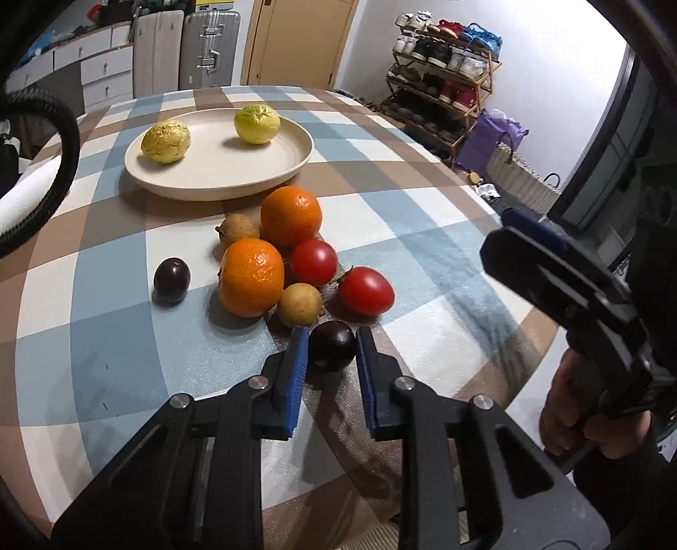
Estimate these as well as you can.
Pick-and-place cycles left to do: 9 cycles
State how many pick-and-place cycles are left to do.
There are 9 cycles left to do.
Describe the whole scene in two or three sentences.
A table with a blue, brown and white checked cover holds a group of small round fruits in orange, red, tan and dark colours, with a pale plate holding two yellow-green items behind them. A black gripper with two jaws is positioned around a dark round fruit, and a hand holding black equipment is visible on the right. In the background are suitcases, drawers, a door and a rack full of shoes.
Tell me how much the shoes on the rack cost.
I can't tell what the shoes cost from a photo.
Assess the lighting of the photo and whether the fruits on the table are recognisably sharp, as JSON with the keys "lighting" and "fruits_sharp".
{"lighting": "bright indoor light", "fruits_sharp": true}
What's the z-distance of the point at x=501, y=152 from the camera? In mm, please. Digits only.
952
